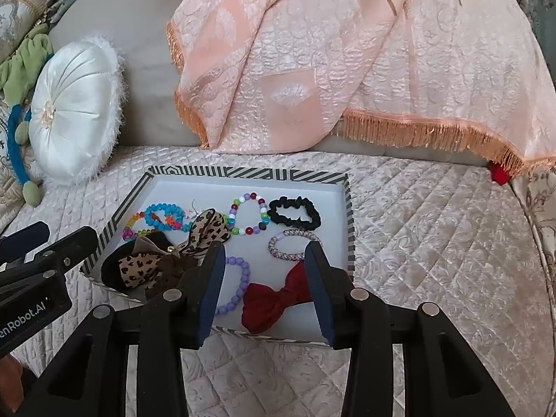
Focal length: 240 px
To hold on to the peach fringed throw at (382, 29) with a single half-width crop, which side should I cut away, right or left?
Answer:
Left
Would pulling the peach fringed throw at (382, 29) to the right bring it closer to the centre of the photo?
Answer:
No
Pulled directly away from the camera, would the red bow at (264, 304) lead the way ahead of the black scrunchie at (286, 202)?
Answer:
No
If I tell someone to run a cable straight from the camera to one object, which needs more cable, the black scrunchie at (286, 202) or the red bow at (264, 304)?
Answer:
The black scrunchie
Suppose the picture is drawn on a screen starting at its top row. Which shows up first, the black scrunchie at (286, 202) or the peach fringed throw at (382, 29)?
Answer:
The peach fringed throw
